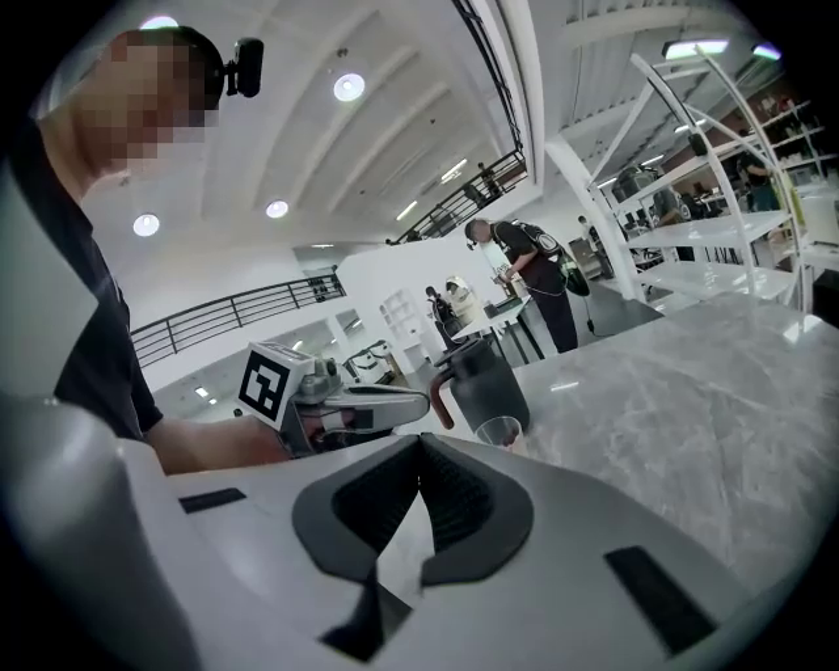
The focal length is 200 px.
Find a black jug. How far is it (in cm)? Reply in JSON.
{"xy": [485, 385], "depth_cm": 34.7}
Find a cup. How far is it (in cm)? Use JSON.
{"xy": [502, 431], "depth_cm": 29.9}
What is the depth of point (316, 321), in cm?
478.2
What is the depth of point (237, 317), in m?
3.449
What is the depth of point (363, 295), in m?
5.202
